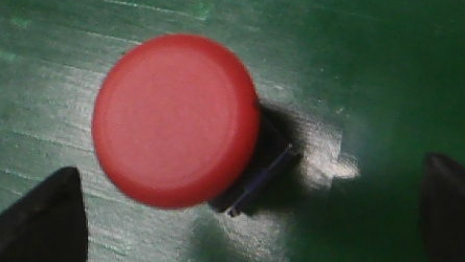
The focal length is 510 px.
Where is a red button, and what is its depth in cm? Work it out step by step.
Pixel: (177, 116)
Opposite edges: (175, 35), (175, 206)
Apparent size = 206 - 35 = 171 px
Actual size ≈ 3.8 cm
Distance = focal length * actual size / apparent size = 510 * 3.8 / 171 = 11.3 cm
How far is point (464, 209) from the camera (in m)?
0.095
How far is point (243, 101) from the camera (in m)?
0.112
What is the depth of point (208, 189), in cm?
10.8
